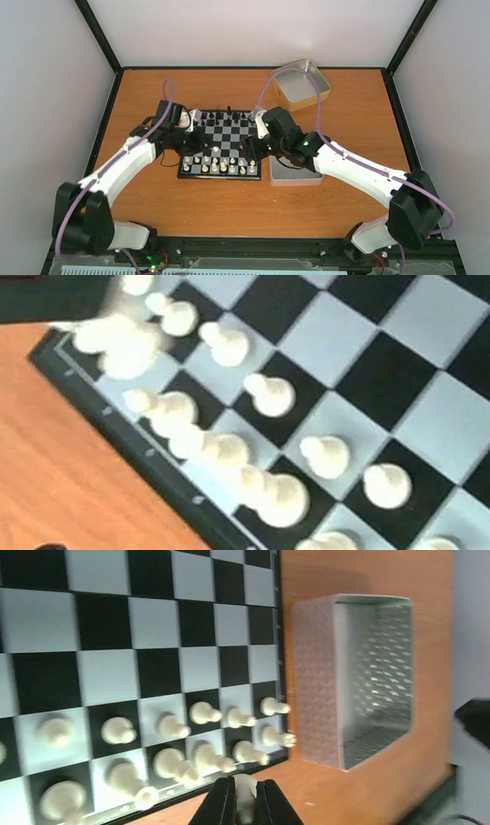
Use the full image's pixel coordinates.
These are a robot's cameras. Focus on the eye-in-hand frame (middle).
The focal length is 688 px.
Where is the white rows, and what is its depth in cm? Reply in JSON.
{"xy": [322, 456], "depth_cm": 25.7}
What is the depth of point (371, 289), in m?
0.28
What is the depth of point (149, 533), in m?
0.30
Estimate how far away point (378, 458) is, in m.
0.26
